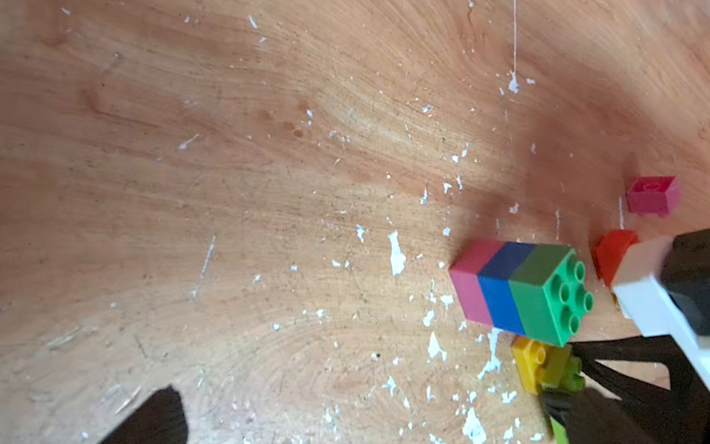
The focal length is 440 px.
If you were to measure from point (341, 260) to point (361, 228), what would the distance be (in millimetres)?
17

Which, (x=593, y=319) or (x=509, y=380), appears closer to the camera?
(x=509, y=380)

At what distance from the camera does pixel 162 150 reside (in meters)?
0.156

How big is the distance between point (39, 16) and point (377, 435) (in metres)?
0.204

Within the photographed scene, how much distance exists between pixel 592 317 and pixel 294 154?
0.273m

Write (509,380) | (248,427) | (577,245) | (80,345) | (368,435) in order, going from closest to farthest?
(80,345) → (248,427) → (368,435) → (509,380) → (577,245)

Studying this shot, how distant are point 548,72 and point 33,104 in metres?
0.297

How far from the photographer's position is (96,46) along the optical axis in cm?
14.2

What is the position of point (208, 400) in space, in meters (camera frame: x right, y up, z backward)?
(-0.052, -0.059, -0.171)

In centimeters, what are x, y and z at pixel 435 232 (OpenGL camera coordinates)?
(4.4, -0.4, -23.7)

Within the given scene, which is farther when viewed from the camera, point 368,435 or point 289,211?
point 368,435

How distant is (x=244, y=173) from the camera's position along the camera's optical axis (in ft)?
0.569

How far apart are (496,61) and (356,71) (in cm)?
11.2

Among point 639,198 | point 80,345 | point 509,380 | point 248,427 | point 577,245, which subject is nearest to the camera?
point 80,345

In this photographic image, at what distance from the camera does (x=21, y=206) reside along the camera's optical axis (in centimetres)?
13.5

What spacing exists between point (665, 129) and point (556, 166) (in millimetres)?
216

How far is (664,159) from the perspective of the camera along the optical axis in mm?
426

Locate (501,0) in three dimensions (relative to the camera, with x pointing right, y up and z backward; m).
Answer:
(0.096, 0.135, -0.267)

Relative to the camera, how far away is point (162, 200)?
157mm

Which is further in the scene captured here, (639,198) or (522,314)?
(639,198)

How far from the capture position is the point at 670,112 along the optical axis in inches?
17.17

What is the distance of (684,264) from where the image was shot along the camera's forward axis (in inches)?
7.10

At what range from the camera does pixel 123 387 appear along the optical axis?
15.4 centimetres
